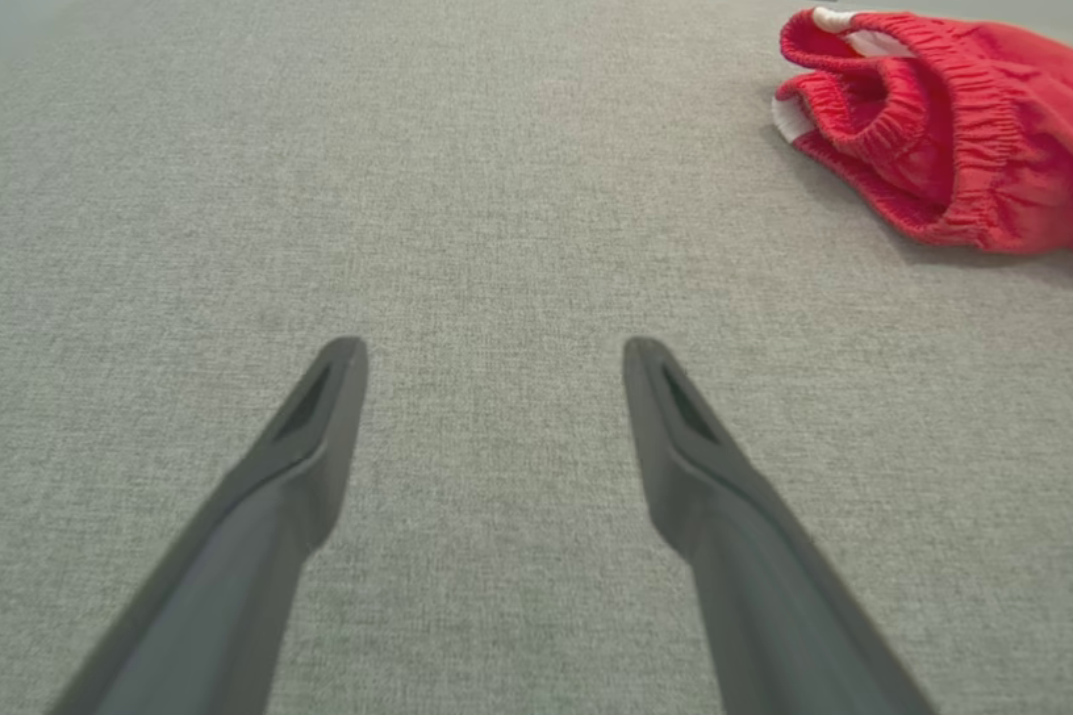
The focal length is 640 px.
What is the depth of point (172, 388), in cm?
18.5
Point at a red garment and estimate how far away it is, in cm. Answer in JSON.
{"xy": [1021, 150], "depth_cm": 20.4}
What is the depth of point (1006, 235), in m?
0.22
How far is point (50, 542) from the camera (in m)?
0.16
